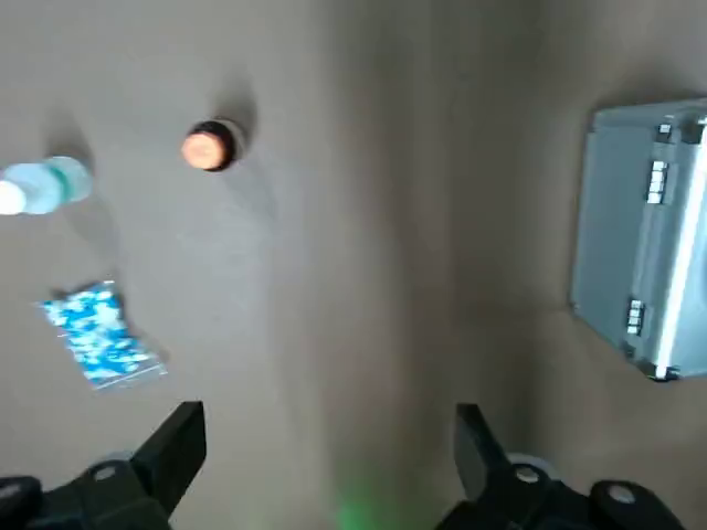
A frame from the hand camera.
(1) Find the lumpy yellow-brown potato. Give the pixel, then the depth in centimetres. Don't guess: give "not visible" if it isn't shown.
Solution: not visible
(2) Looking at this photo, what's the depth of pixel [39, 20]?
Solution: 38.8 cm.
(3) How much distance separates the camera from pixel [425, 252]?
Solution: 50.4 cm.
